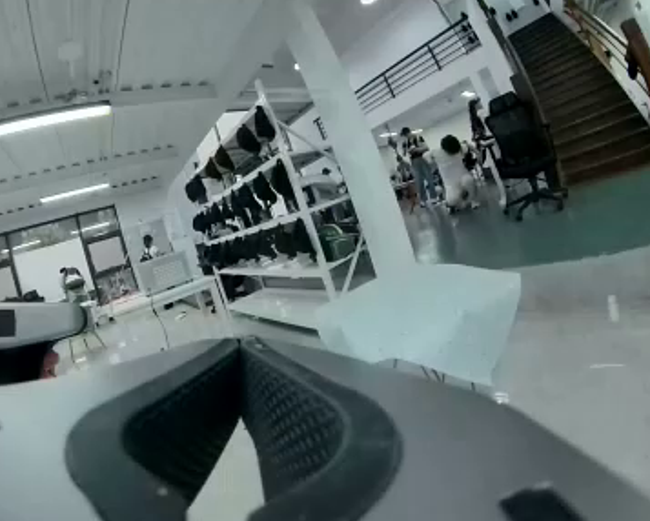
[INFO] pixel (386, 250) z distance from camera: 210 centimeters
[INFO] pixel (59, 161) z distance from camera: 266 centimeters
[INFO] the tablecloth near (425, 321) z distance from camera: 83 centimeters
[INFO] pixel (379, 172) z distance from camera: 200 centimeters
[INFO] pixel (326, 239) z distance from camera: 201 centimeters
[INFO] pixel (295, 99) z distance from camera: 190 centimeters
